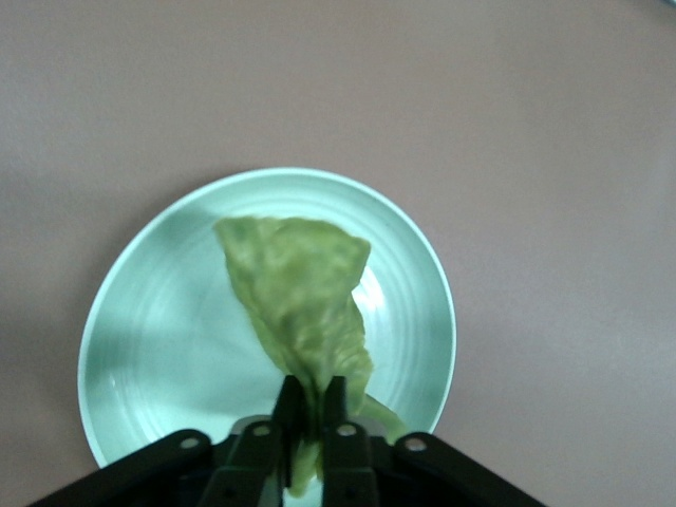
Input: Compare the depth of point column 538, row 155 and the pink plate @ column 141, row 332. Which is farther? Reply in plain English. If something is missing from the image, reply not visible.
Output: not visible
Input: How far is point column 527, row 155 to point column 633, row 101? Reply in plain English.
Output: A string stretched from point column 527, row 155 to point column 633, row 101 would measure 13.3 centimeters.
